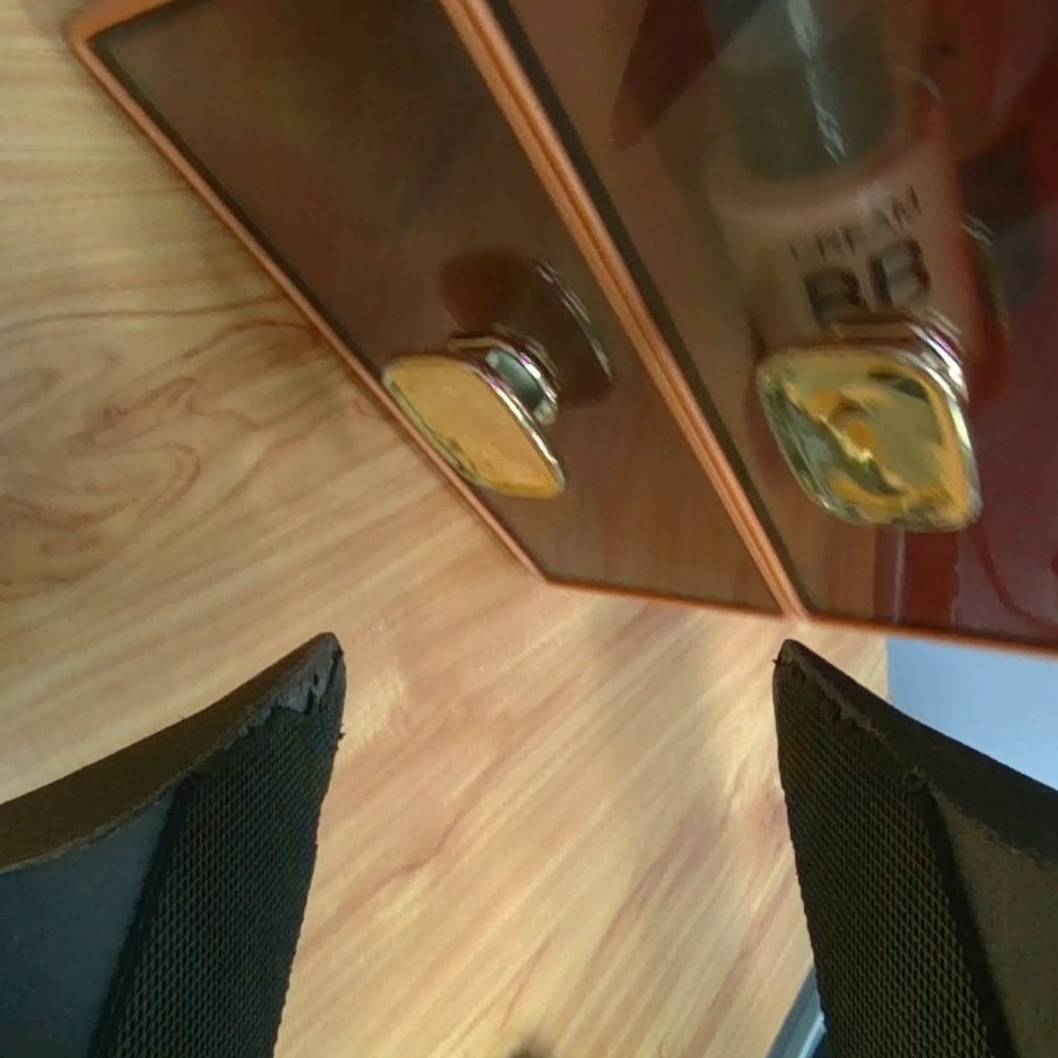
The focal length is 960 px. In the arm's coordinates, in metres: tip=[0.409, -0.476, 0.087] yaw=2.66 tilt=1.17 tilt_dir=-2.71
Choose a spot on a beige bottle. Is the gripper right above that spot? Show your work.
Beige bottle: pixel (857, 221)
Going straight down, the gripper lands at: (268, 619)
Gap right in the image ≈ -0.002 m
Gap up in the image ≈ 0.060 m
Image right, in the arm's axes = (cos(yaw), sin(yaw)) = (cos(2.66), sin(2.66)) = (-0.886, 0.463)
Image up, in the arm's axes = (-sin(yaw), cos(yaw)) = (-0.463, -0.886)
Move = gap right × image right + gap up × image up = -0.002 × (-0.886, 0.463) + 0.060 × (-0.463, -0.886) = (-0.026, -0.054) m
Goal = tip + move = (0.409, -0.476) + (-0.026, -0.054) = (0.383, -0.530) m
Distance to move = √((-0.026)² + (-0.054)²) = 0.060 m
Lined up (within 0.02 m)? 0.060 ≥ 0.02, so no
